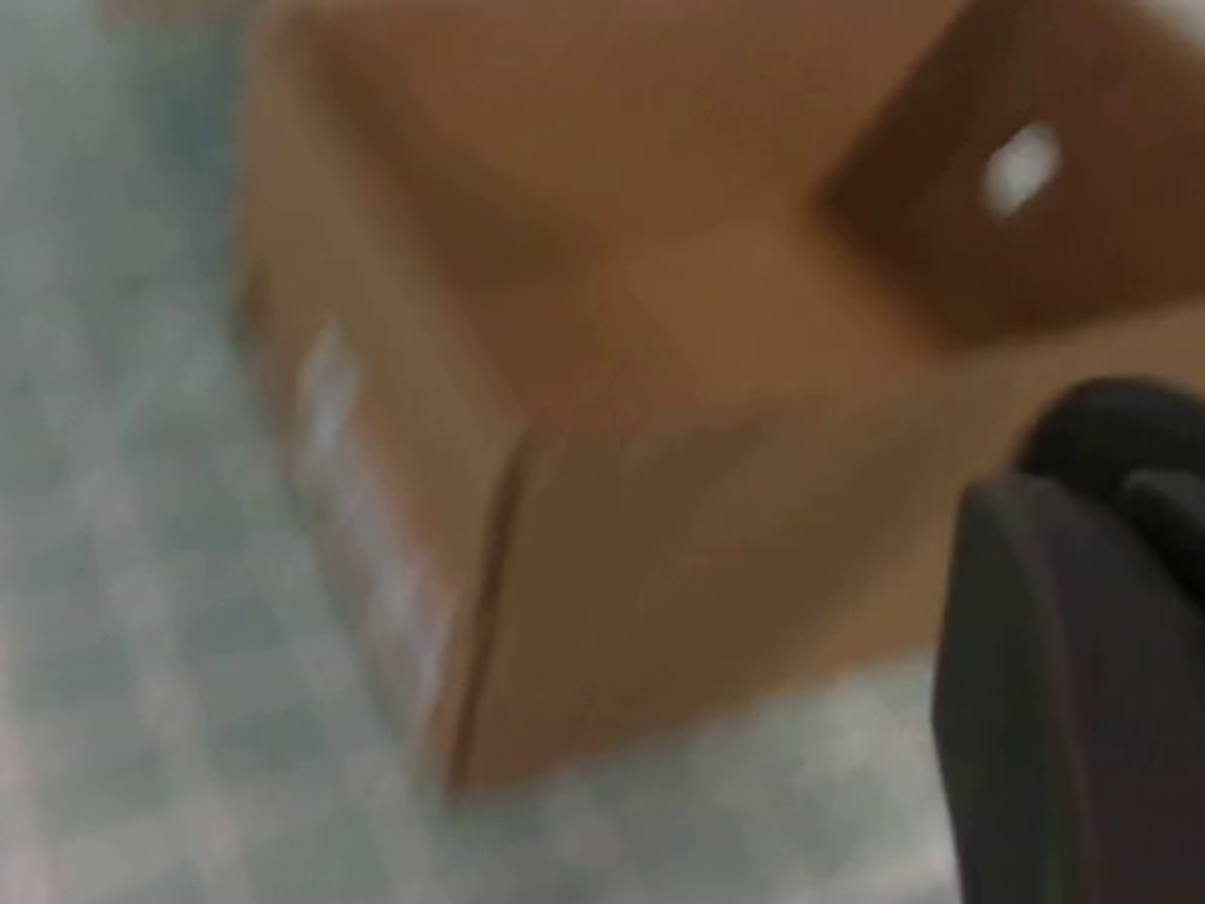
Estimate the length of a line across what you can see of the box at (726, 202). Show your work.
Actual span: about 33.3 cm
Opposite edges: (271, 376), (1183, 28)
Span in pixels = sqrt((1183 - 271)^2 + (376 - 28)^2) = 976 px
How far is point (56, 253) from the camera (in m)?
0.635
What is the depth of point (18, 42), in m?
0.740
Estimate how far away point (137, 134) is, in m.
0.695
